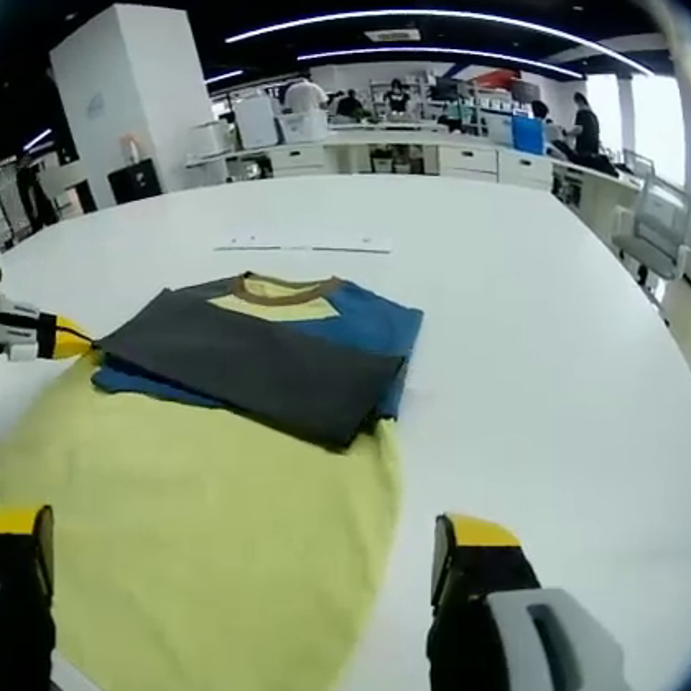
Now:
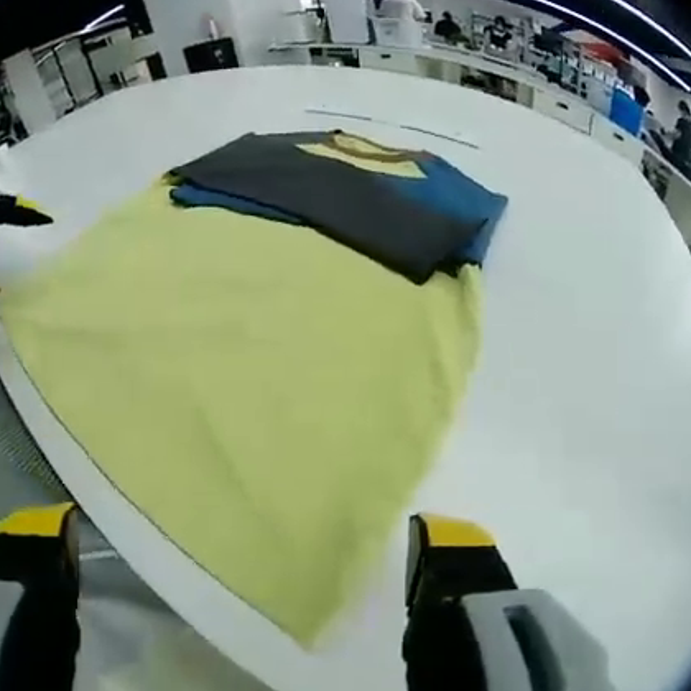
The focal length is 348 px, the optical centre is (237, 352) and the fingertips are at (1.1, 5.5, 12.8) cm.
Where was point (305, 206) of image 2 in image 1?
[219, 384]
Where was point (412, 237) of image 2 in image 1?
[328, 400]
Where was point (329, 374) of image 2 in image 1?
[256, 570]
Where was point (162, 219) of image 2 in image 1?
[87, 409]
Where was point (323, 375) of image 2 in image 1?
[250, 572]
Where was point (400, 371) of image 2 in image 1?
[322, 554]
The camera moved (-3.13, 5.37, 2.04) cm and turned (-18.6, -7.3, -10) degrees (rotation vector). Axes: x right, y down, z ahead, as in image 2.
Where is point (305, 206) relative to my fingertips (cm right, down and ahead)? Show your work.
Match in image 1: (219, 384)
Lens distortion: too large to triangulate
Estimated depth ≈ 27.0 cm
Right of the camera ≈ 5.7 cm
Down from the camera ≈ -12.2 cm
Offset = (right, down, depth) - fingertips = (5.7, -12.2, 27.0) - (1.1, 5.5, 12.8) = (4.6, -17.7, 14.2) cm
Would the fingertips close on that exact spot? no
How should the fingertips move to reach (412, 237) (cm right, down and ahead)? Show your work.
Match in image 1: (328, 400)
Lens distortion: too large to triangulate
Estimated depth ≈ 22.2 cm
Right of the camera ≈ 12.8 cm
Down from the camera ≈ -8.4 cm
Offset = (right, down, depth) - fingertips = (12.8, -8.4, 22.2) - (1.1, 5.5, 12.8) = (11.7, -13.9, 9.4) cm
Would the fingertips close on that exact spot? no
